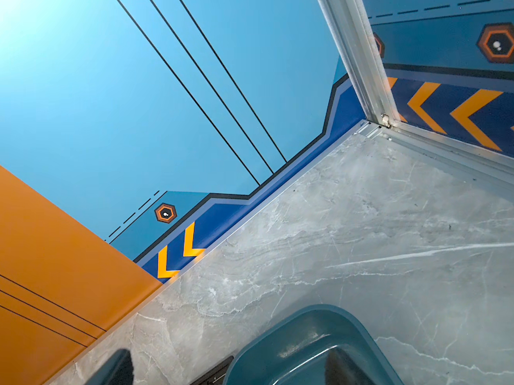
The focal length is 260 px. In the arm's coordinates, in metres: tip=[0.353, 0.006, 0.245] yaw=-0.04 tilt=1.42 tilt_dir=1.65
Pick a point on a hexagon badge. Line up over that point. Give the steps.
Hexagon badge: pixel (500, 43)
Going straight down, the gripper lands: below the picture
Offset right in the picture ≈ 0.267 m
Offset up in the picture ≈ 0.272 m
Picture right, in the arm's axes = (cos(yaw), sin(yaw)) = (cos(-0.04), sin(-0.04)) = (0.999, -0.040)
Picture up, in the arm's axes = (-sin(yaw), cos(yaw)) = (0.040, 0.999)
Move = offset right * picture right + offset up * picture up = 0.267 * (0.999, -0.040) + 0.272 * (0.040, 0.999) = (0.278, 0.261) m
New position = tip + move = (0.353, 0.006) + (0.278, 0.261) = (0.631, 0.267) m
Length of the move = sqrt(0.278^2 + 0.261^2) = 0.381 m
Lined up to begin with (within 0.02 m)? 0.381 >= 0.02, so no
